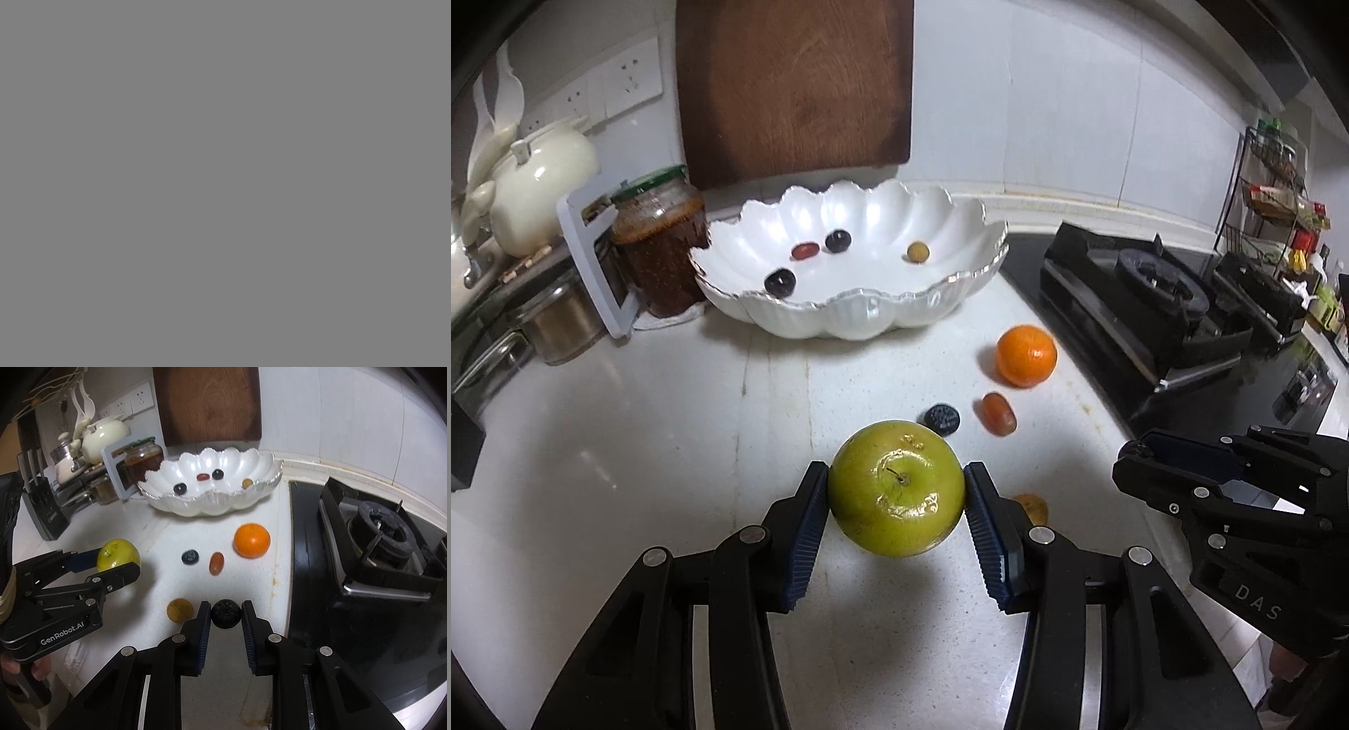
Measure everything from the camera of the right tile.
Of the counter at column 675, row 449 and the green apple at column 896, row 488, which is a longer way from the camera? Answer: counter
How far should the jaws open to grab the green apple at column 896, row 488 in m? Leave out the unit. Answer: 0.044
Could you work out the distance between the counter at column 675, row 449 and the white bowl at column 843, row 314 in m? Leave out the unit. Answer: 0.148
